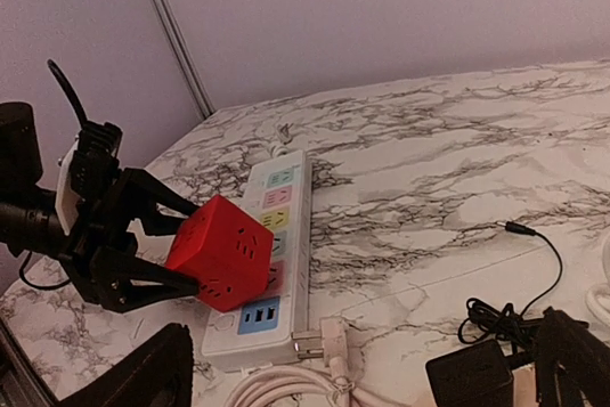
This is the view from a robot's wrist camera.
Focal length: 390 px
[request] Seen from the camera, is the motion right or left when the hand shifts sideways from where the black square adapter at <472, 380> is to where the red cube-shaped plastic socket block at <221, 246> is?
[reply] left
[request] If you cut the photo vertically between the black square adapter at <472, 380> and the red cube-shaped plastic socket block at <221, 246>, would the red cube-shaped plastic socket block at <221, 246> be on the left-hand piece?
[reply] yes
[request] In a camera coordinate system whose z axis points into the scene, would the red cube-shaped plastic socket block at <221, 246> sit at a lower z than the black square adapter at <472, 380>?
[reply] no
